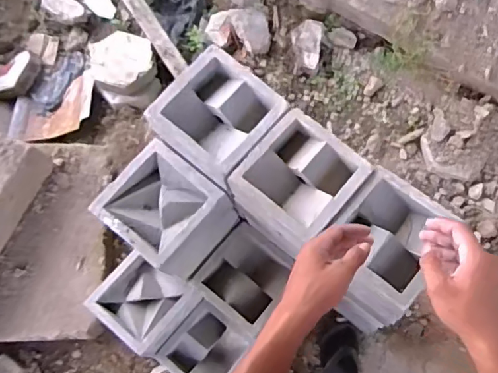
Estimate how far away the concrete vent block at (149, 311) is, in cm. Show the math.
Opposite edges: (108, 275), (174, 331)
Physical size ≈ 22.7 cm
Size in pixels = √((174 − 108)² + (331 − 275)²) = 87 px
Focal length ≈ 500 px
Distance from the camera = focal length × physical size ÷ size in pixels = 500 × 22.7 ÷ 87 = 130.5 cm
